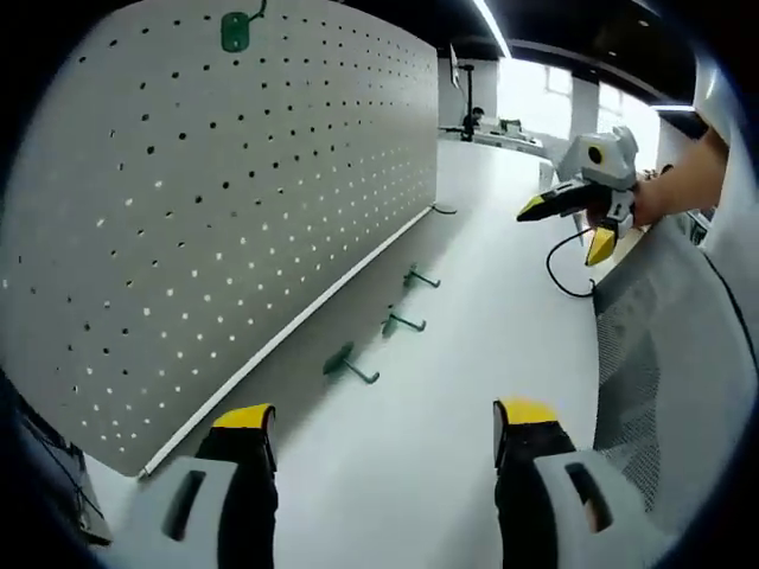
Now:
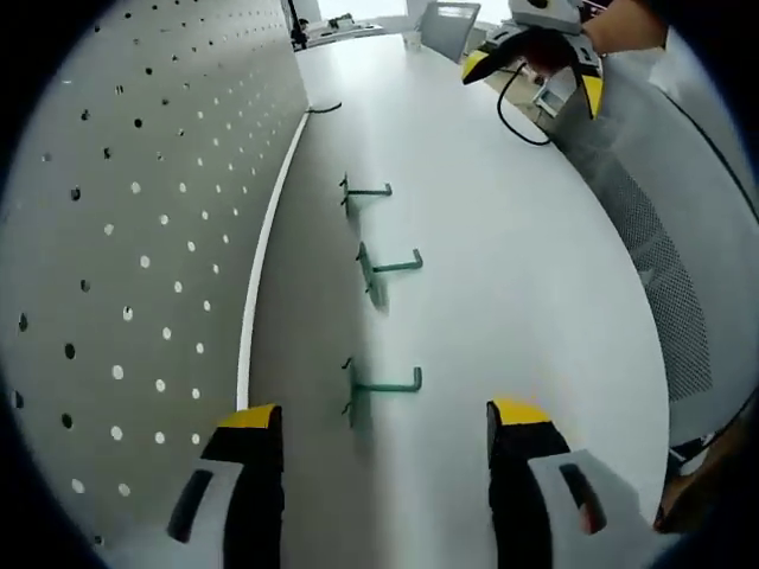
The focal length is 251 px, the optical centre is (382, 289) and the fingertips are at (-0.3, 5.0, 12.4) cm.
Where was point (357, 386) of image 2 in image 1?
[343, 360]
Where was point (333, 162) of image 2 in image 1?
[417, 253]
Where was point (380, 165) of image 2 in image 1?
[445, 266]
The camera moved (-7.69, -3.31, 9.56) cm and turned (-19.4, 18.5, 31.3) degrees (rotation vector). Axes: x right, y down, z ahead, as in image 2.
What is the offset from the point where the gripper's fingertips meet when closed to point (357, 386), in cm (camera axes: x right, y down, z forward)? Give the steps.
Match in image 1: (343, 360)
Lens distortion: small
With the camera's turn undone = (343, 360) rotated by (19.4, -18.5, -31.3) degrees = (283, 311)
Parallax in y = 311 - 386 = -75 px
Pixels from centre = 311 - 289 = 22 px
Depth = (focal length * move down - pixels from centre * move ahead) / parallax = (251 * (-3.31) - 22 * 9.56) / (-75) = (-830.81 - 210.32) / (-75) = -1041.13 / (-75) = 13.9 cm
Right of the camera: about -1.5 cm
Down from the camera: about 5.7 cm
From the fingertips = (right, down, depth) - fingertips = (-1.5, 5.7, 13.9) - (-0.3, 5.0, 12.4) = (-1.2, 0.7, 1.5) cm
Would closing now pinch that exact spot? maybe
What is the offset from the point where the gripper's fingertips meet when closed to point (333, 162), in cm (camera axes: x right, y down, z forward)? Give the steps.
Match in image 1: (417, 253)
Lens distortion: too large to triangulate
Depth: about 24.7 cm
Right of the camera: about -5.4 cm
Down from the camera: about -13.9 cm
From the fingertips = (right, down, depth) - fingertips = (-5.4, -13.9, 24.7) - (-0.3, 5.0, 12.4) = (-5.1, -18.9, 12.3) cm
Would closing now pinch that exact spot? no
